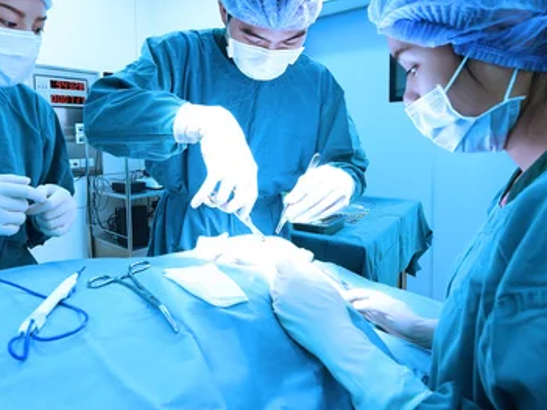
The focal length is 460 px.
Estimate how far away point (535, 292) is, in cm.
39.1
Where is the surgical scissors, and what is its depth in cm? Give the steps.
Pixel: (136, 289)
Endpoints: (100, 275), (178, 329)
Span in the image = √((178 − 100)² + (329 − 275)²) = 95 px
True span ≈ 13.9 cm
Distance from the camera = focal length × true span ÷ span in the image = 460 × 13.9 ÷ 95 = 67.3 cm
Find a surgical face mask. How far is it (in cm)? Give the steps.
Pixel: (465, 127)
Endpoints: (405, 113), (515, 123)
Span in the image = √((515 − 405)² + (123 − 113)²) = 110 px
True span ≈ 13.2 cm
Distance from the camera = focal length × true span ÷ span in the image = 460 × 13.2 ÷ 110 = 55.2 cm
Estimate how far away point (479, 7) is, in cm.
48.4
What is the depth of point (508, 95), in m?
0.510
